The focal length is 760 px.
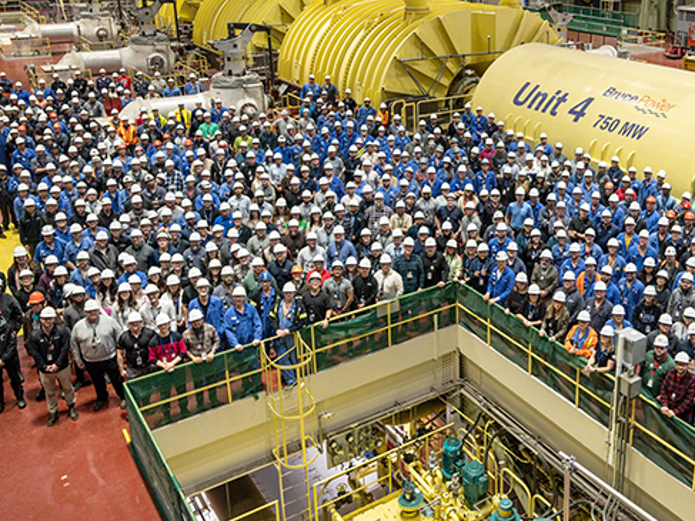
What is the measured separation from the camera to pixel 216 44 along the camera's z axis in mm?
25199

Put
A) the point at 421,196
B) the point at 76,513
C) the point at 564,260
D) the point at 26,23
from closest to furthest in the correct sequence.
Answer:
the point at 76,513 → the point at 564,260 → the point at 421,196 → the point at 26,23

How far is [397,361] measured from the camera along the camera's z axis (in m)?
11.3

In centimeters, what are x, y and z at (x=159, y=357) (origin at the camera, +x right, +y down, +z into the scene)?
(-222, 116, 1000)

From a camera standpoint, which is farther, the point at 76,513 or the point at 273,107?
the point at 273,107

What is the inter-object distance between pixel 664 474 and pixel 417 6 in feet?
50.1

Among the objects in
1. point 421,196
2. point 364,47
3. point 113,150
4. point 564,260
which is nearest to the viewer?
point 564,260

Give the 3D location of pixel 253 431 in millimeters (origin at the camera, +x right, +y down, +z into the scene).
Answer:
(-1165, 2226, 10584)

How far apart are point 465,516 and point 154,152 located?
386 inches

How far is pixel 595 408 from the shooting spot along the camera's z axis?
9014 millimetres

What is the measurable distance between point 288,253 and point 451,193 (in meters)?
3.44

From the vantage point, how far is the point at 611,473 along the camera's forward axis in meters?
8.99

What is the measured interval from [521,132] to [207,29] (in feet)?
58.4

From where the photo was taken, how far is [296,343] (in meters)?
10.1

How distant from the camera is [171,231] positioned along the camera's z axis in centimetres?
1214

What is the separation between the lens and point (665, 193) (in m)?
12.7

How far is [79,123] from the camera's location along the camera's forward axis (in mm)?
18077

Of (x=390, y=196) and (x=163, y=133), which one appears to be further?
(x=163, y=133)

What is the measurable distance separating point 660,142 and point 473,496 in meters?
8.20

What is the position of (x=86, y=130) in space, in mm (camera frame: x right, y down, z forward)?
(-5532, -2868, 17805)

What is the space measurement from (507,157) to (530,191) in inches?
87.3

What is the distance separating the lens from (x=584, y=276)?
10282mm

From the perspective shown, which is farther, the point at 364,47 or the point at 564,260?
the point at 364,47
